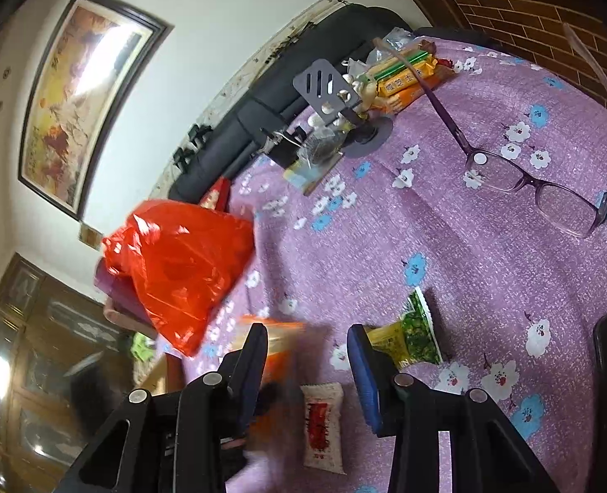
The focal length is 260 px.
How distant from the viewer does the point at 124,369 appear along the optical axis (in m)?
2.40

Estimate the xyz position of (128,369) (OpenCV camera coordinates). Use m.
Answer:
(-2.270, 1.534, 2.446)

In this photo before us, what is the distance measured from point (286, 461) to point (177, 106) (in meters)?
1.82

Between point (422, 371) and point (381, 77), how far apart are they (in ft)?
1.07

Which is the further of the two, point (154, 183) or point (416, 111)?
point (154, 183)

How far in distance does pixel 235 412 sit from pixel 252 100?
148.6 cm

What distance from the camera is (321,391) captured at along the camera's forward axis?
0.19 meters

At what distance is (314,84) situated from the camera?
280 mm

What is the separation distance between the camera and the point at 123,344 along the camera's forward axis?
8.465 feet

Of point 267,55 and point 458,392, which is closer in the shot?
point 458,392

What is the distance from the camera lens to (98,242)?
200.9 cm

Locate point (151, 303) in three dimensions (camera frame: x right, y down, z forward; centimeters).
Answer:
(-24.2, 8.7, 34.8)

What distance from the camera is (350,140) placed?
1.138 feet

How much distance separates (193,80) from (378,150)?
60.93 inches

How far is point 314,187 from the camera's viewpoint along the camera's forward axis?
354 millimetres

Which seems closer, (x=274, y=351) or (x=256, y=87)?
(x=274, y=351)

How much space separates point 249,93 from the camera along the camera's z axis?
1268 mm
